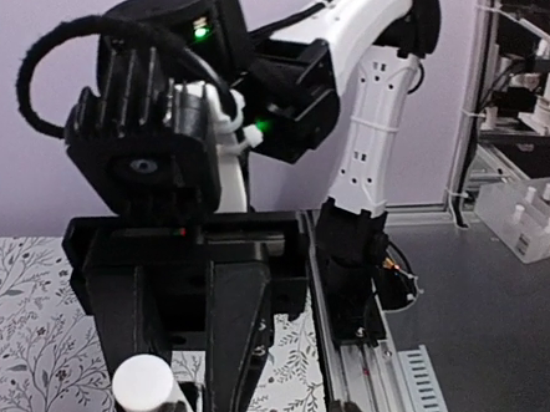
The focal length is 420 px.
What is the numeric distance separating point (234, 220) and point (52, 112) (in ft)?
2.03

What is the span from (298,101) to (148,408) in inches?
7.79

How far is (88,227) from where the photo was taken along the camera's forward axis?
16.0 centimetres

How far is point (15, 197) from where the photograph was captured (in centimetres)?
71.8

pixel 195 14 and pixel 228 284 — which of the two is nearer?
pixel 228 284

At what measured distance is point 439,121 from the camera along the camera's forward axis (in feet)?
2.27

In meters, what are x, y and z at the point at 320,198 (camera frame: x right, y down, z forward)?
(0.081, -0.013, 0.756)

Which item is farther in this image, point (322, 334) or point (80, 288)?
point (322, 334)

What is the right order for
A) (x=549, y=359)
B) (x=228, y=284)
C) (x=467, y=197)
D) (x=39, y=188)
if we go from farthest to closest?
(x=467, y=197) > (x=39, y=188) > (x=549, y=359) > (x=228, y=284)

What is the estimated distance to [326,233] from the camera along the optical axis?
0.51 meters

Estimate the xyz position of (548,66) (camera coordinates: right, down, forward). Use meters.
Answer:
(0.521, -0.262, 0.664)

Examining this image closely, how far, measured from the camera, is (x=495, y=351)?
1.595 ft

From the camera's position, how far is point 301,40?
29.1 cm

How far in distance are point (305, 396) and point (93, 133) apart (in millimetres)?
434

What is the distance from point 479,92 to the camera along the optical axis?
2.122ft

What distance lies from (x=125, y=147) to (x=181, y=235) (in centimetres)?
7.0

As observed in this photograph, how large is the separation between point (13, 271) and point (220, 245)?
631 millimetres

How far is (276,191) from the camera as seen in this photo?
74.2cm

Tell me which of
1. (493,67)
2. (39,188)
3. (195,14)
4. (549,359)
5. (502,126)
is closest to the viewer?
(195,14)

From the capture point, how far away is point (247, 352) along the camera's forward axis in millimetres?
134

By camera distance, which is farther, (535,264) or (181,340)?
(535,264)

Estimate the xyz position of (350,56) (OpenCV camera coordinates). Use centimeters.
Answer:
(5.9, -11.5, 31.1)

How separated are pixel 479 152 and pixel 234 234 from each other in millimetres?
1019
